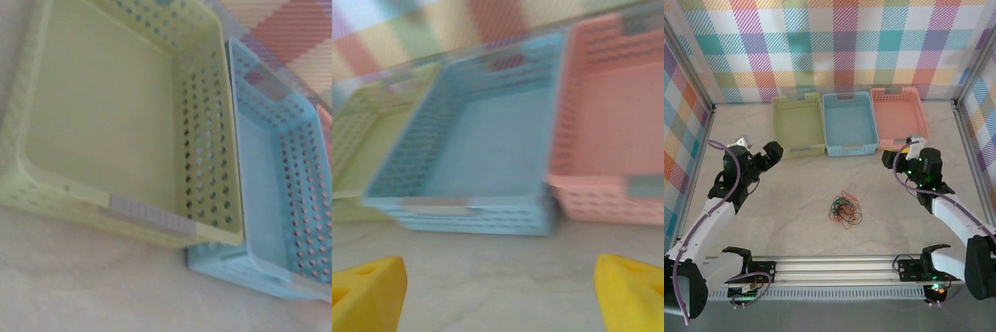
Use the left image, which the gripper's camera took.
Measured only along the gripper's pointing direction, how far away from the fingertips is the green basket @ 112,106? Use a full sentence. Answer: Along where the gripper points, the separation between its tips and the green basket @ 112,106 is 0.306 m.
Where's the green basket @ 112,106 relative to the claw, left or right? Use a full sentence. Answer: To bring the tool in line with the green basket @ 112,106, nudge it left.
